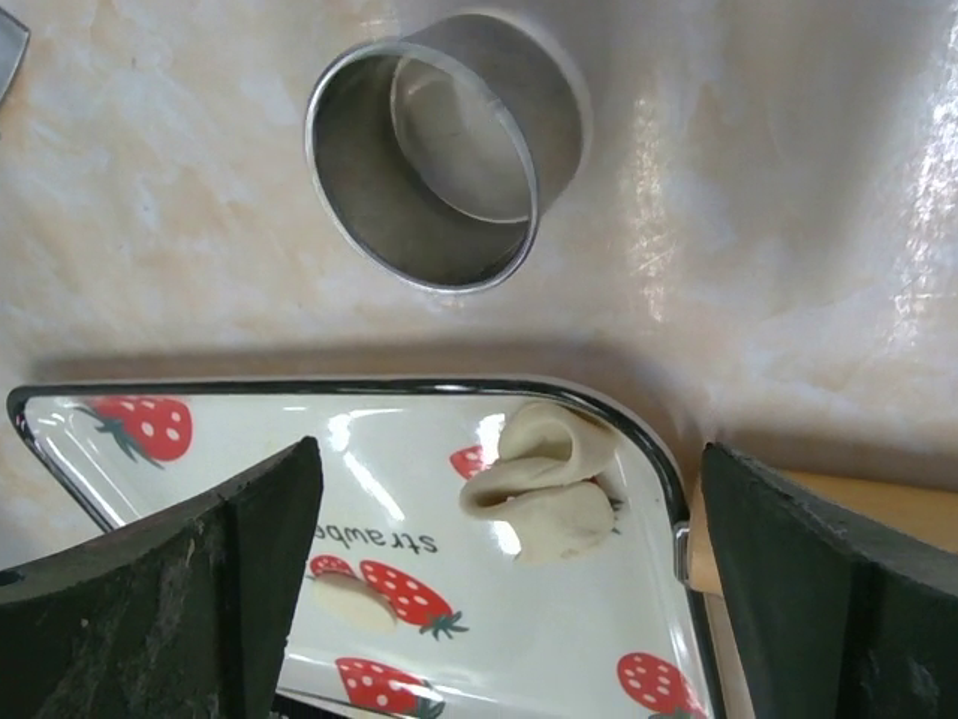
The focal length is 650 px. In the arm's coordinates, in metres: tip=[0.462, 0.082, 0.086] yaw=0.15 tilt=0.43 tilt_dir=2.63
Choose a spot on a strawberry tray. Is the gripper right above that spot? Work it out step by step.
Strawberry tray: at (345, 387)
Where the gripper would land: (586, 317)
Offset right in the image ≈ -0.083 m
Offset up in the image ≈ -0.040 m
Image right, in the arm's axes = (cos(yaw), sin(yaw)) = (cos(0.15), sin(0.15)) = (0.989, 0.149)
Image up, in the arm's axes = (-sin(yaw), cos(yaw)) = (-0.149, 0.989)
Move = offset right × image right + offset up × image up = -0.083 × (0.989, 0.149) + (-0.040) × (-0.149, 0.989) = (-0.076, -0.052) m
Target = tip + move = (0.462, 0.082) + (-0.076, -0.052) = (0.386, 0.030) m
Length of the move = √((-0.076)² + (-0.052)²) = 0.092 m
Lined up (within 0.02 m)? 0.092 ≥ 0.02, so no
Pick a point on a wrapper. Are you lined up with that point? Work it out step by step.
Wrapper: at (345, 601)
Where the gripper would land: (586, 317)
Offset right in the image ≈ -0.125 m
Offset up in the image ≈ -0.214 m
Image right, in the arm's axes = (cos(yaw), sin(yaw)) = (cos(0.15), sin(0.15)) = (0.989, 0.149)
Image up, in the arm's axes = (-sin(yaw), cos(yaw)) = (-0.149, 0.989)
Move = offset right × image right + offset up × image up = -0.125 × (0.989, 0.149) + (-0.214) × (-0.149, 0.989) = (-0.092, -0.230) m
Target = tip + move = (0.462, 0.082) + (-0.092, -0.230) = (0.370, -0.148) m
Length of the move = √((-0.092)² + (-0.230)²) = 0.248 m
Lined up (within 0.02 m)? 0.248 ≥ 0.02, so no
